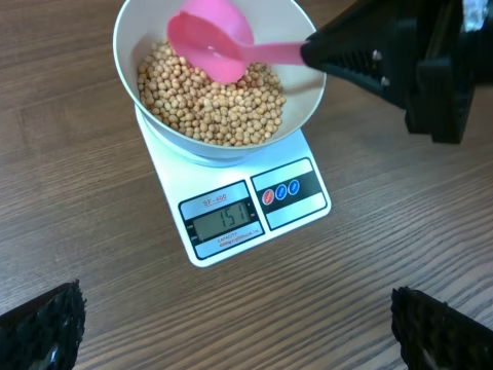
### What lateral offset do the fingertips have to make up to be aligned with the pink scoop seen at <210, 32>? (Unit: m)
left: 0.028

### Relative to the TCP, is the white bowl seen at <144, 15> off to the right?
nope

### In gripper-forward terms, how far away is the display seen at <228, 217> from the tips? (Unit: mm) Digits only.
195

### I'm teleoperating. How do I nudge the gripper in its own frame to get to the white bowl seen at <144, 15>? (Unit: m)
left: 0.083, up: 0.077, forward: 0.230

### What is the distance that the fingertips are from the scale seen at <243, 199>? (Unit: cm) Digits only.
22.2

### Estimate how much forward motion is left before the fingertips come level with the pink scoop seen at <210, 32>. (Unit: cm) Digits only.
20.9

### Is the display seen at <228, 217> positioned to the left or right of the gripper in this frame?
left

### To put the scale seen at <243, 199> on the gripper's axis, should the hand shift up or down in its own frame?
down

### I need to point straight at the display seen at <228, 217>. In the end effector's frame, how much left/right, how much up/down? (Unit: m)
left: 0.017, down: 0.091

